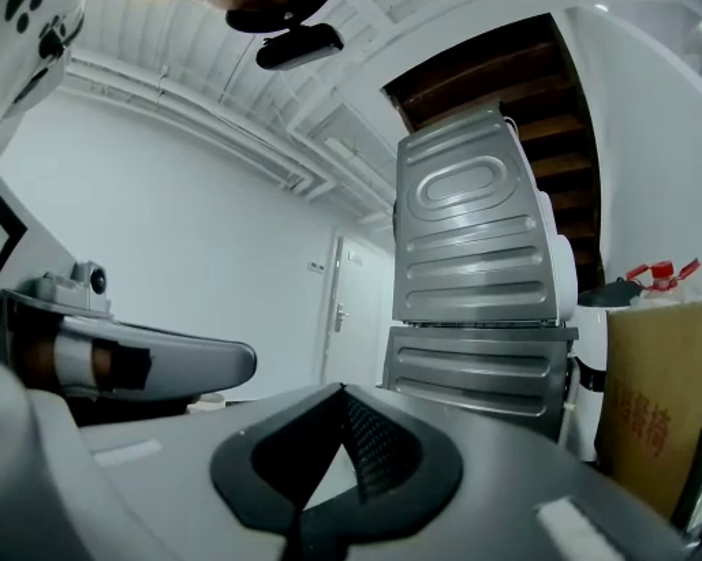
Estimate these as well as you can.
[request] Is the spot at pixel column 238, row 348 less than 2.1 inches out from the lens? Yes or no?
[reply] no
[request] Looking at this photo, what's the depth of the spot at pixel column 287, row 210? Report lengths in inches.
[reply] 79.0 inches
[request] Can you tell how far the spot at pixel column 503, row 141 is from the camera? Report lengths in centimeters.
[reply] 50.3 centimeters
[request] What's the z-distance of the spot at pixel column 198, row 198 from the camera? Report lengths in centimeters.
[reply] 137.4 centimeters
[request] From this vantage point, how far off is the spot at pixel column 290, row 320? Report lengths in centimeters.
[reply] 193.7 centimeters
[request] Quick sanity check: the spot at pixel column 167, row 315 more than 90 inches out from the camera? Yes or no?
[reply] no
